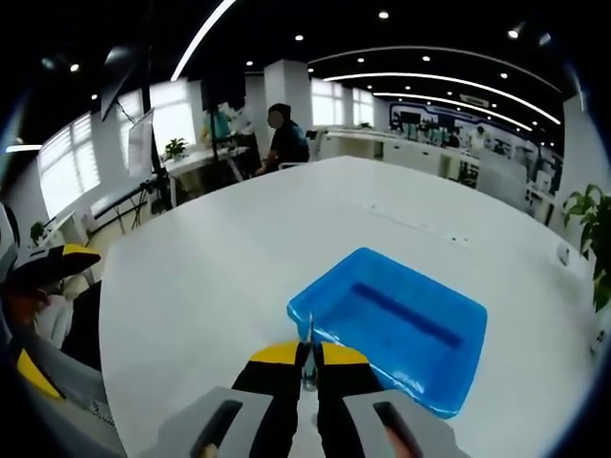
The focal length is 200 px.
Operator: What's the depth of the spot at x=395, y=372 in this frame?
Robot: approximately 0.5 ft
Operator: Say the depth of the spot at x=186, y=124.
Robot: approximately 10.0 ft
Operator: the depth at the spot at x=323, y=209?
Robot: approximately 1.5 ft
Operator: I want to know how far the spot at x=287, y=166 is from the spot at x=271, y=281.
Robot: approximately 5.3 ft
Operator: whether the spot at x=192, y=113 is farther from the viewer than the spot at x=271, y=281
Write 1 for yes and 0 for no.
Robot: 1
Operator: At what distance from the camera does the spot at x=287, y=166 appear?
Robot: approximately 5.5 ft
